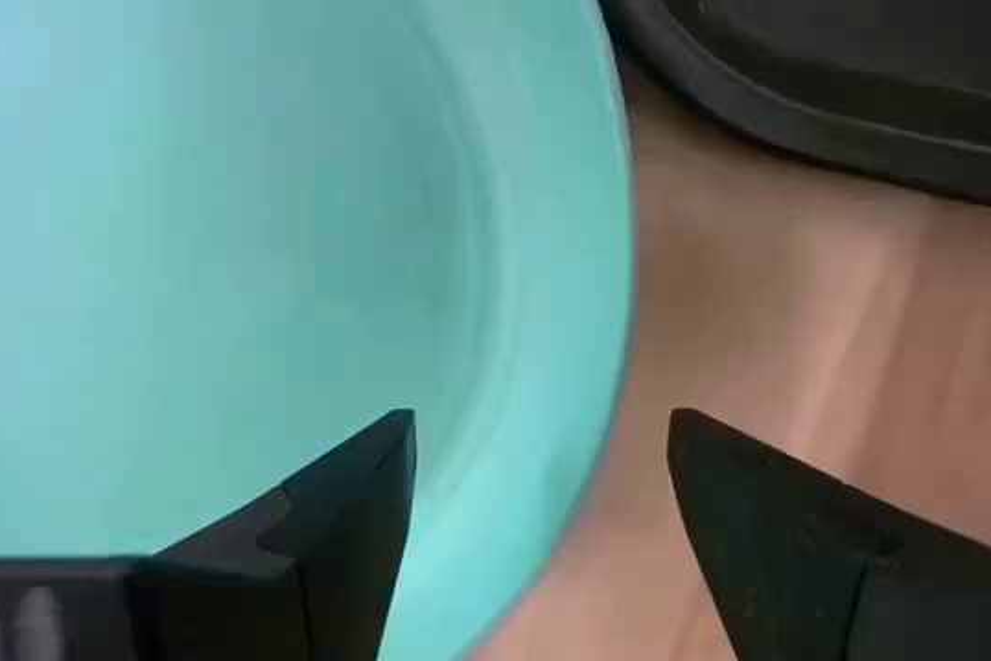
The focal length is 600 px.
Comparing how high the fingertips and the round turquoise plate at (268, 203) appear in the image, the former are lower.
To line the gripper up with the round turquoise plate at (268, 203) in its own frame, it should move 0.067m to the left and 0.035m up.
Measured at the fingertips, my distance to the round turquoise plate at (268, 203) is 0.094m.
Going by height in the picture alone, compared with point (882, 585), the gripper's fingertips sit higher.
